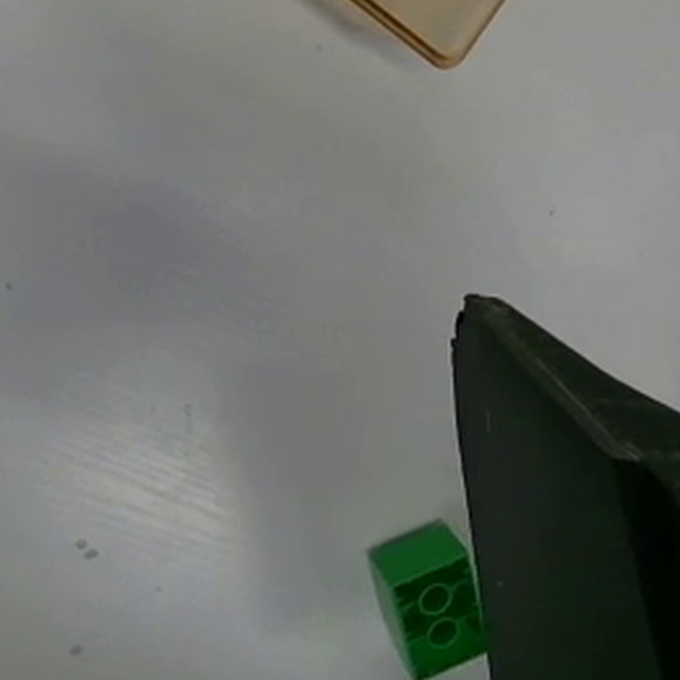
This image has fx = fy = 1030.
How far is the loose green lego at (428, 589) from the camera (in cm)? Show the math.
Real span ≈ 5.2 cm
Edge pixels: (408, 533), (455, 665)
Span in pixels = sqrt((455 - 408)^2 + (665 - 533)^2) = 140 px
Depth = focal length * real span / span in pixels = 1030 * 5.2 / 140 = 38.3 cm
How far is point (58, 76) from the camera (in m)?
0.304
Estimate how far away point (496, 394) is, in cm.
11.7
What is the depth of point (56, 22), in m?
0.300
